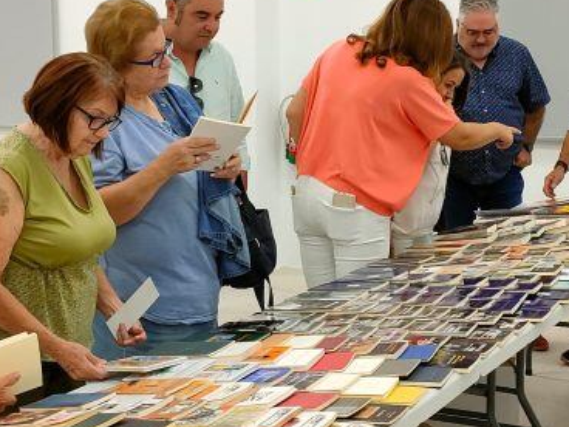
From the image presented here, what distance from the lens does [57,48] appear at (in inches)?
289

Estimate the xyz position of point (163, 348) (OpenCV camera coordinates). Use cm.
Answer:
(-28, 32, 255)

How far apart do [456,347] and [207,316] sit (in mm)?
692

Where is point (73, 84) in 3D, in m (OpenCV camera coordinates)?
(-0.44, -0.27, 2.25)

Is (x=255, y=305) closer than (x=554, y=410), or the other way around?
(x=554, y=410)

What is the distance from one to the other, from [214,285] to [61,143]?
0.71 metres

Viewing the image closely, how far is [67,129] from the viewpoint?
2287 mm

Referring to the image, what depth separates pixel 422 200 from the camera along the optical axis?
3595mm

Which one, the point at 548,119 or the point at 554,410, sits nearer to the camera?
the point at 554,410

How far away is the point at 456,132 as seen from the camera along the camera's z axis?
11.1 feet

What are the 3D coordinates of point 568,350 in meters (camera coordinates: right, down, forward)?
(1.28, 0.62, 4.91)

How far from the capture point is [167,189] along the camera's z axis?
9.02ft

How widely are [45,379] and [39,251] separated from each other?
30 centimetres

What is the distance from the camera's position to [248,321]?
110 inches

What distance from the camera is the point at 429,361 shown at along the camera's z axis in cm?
237

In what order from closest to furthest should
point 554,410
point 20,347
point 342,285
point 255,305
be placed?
point 20,347, point 342,285, point 554,410, point 255,305

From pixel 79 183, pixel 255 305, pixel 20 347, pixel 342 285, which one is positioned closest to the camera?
pixel 20 347

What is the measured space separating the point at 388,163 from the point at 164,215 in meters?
0.90

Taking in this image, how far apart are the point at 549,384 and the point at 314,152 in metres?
1.77

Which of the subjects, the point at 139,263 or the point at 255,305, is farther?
the point at 255,305

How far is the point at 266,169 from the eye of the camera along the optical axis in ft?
22.3

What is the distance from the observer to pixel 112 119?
2.31m

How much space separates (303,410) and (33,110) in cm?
85
